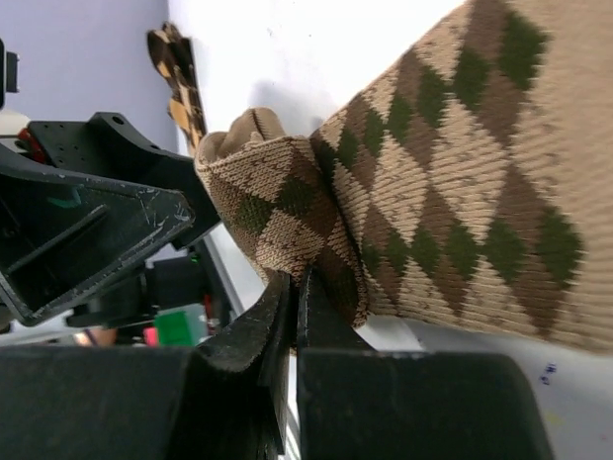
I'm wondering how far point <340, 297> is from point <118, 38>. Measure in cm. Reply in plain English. My estimate is 62.6 cm.
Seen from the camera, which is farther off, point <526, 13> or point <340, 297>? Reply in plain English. Looks like point <340, 297>.
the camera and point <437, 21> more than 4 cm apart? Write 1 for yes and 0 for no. 1
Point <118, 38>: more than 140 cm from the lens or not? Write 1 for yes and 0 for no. 0
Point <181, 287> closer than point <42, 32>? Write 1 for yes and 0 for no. 1
